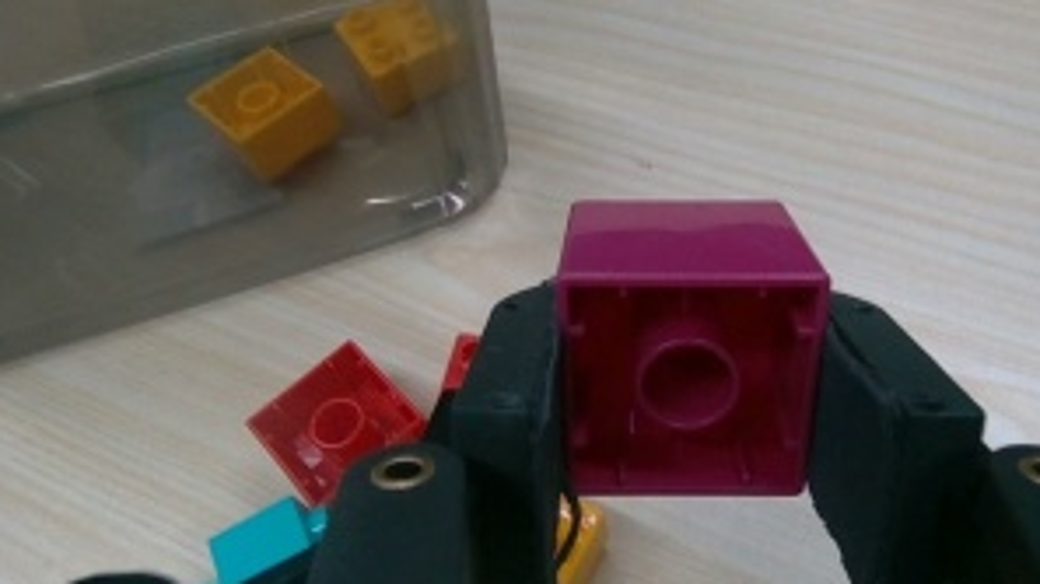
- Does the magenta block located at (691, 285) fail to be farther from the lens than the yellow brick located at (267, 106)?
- yes
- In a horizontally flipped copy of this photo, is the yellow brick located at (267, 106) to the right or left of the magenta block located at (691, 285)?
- right
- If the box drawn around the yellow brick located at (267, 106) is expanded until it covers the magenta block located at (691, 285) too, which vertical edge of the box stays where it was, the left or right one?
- left
